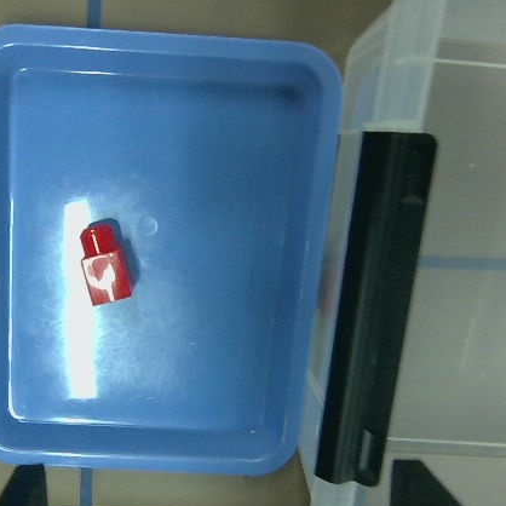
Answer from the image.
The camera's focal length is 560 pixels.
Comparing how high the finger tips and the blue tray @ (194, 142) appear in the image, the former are lower.
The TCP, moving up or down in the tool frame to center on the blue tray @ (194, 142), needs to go 12.5 cm up.
